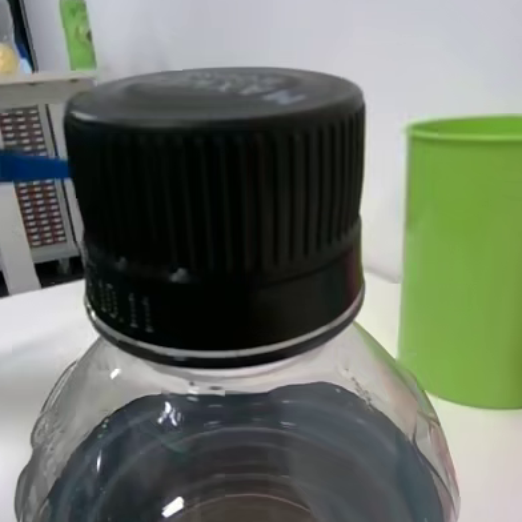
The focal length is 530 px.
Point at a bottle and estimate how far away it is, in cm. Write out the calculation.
Position in the image: (73, 13)
Edges: (63, 25), (88, 20)
Size in the image = √((88 - 63)² + (25 - 20)²) = 25 px
Actual size ≈ 5.9 cm
Depth = focal length × actual size / size in the image = 530 × 5.9 / 25 = 125.1 cm
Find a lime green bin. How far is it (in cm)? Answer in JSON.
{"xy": [485, 286], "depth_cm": 40.2}
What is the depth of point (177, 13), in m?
1.130
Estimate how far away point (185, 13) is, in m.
1.098
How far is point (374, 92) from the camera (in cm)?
67.5
